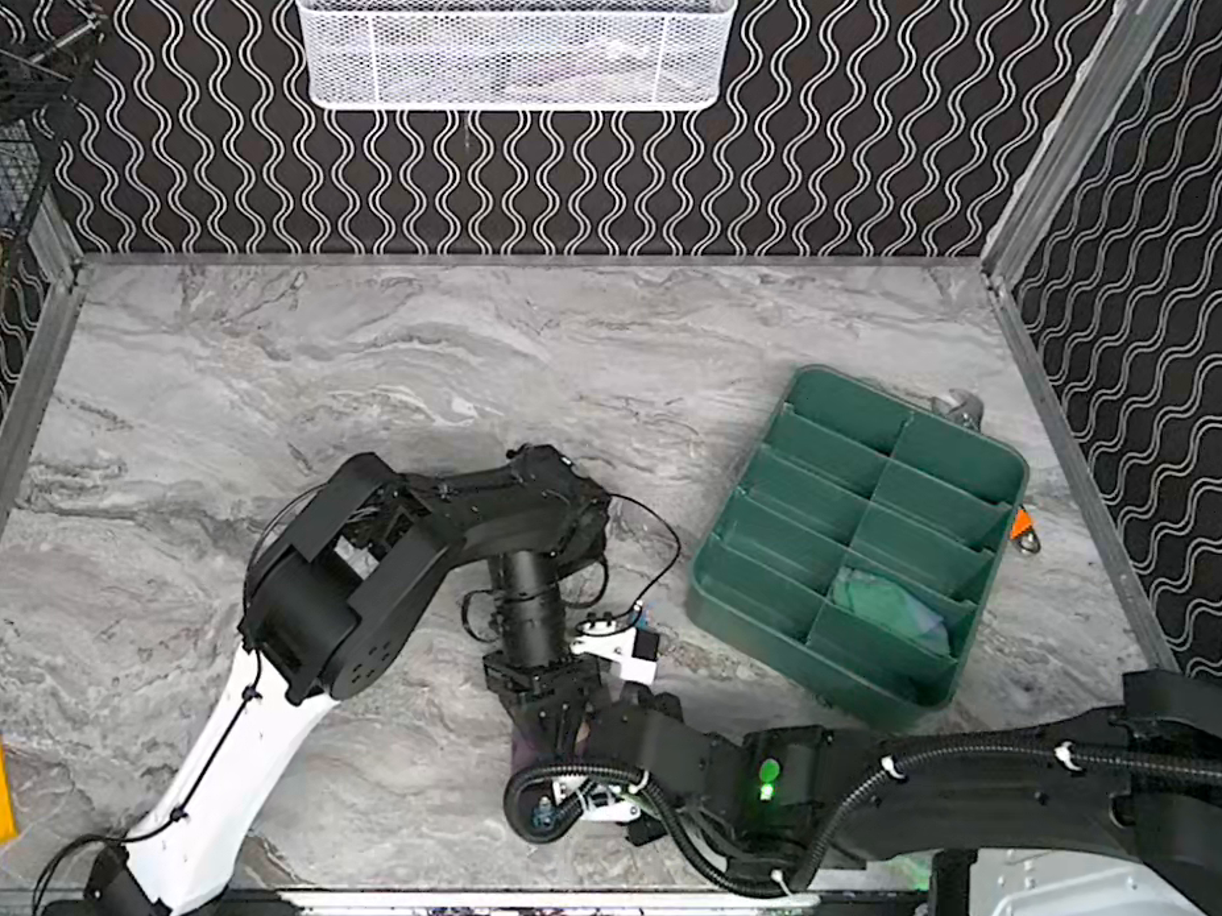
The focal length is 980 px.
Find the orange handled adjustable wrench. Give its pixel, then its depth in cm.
(1024, 534), 97.9 cm
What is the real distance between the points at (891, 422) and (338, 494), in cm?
63.5
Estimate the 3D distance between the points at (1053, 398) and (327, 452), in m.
0.848
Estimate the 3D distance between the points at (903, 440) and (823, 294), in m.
0.273
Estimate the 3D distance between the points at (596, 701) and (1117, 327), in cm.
69.8
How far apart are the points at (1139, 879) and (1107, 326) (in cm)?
71.2
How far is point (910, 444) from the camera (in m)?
0.975
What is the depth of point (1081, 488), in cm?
108.1
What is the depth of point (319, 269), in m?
1.230
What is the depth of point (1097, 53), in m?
1.033
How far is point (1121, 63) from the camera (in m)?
1.013
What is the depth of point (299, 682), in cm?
59.0
